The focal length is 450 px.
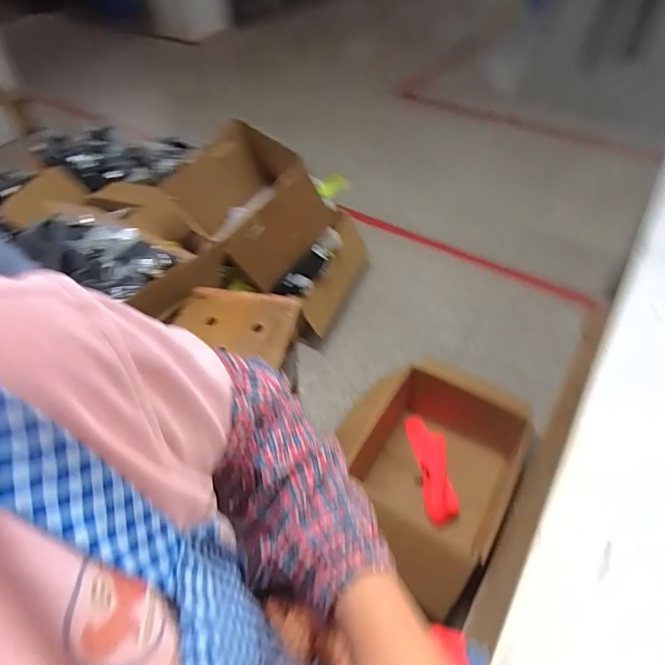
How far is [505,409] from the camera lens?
1.122 metres

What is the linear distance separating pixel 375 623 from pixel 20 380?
0.666 ft

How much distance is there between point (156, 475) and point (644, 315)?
0.753 meters

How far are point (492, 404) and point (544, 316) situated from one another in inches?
21.41

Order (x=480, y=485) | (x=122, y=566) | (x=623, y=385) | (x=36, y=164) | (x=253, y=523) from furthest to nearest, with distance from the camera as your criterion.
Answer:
1. (x=36, y=164)
2. (x=480, y=485)
3. (x=623, y=385)
4. (x=253, y=523)
5. (x=122, y=566)

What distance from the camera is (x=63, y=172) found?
65.72 inches

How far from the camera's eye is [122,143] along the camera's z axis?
1954 mm

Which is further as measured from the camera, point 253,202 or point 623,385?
point 253,202

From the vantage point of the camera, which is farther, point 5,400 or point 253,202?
point 253,202

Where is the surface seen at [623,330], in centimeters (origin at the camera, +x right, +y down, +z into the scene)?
(45.1, -0.2, 69.4)

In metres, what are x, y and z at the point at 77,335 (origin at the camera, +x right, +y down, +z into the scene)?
(-0.101, 0.001, 0.178)

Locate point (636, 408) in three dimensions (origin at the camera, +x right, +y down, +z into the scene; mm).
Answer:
(426, 106, 627)

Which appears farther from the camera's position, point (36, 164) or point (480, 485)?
point (36, 164)

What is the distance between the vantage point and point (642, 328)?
685mm

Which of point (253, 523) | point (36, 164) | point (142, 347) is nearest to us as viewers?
point (142, 347)

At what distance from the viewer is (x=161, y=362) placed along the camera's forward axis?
8.58 inches

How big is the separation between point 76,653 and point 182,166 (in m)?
1.763

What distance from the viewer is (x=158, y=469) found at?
0.200 metres

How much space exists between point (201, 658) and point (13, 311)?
160 mm

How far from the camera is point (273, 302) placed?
3.189 ft

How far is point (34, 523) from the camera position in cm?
15.4

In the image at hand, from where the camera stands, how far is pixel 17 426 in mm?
153

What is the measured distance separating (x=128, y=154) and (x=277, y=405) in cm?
196.7
